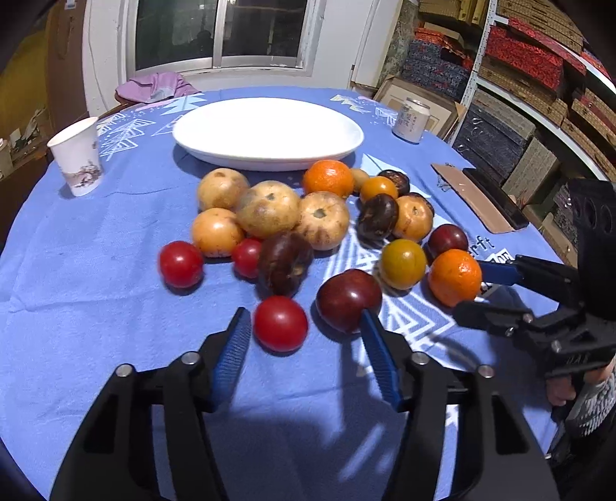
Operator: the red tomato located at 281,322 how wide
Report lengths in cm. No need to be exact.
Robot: Around 3 cm
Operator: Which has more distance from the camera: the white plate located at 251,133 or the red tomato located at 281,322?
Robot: The white plate
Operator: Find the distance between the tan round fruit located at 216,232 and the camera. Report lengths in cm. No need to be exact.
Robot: Around 15 cm
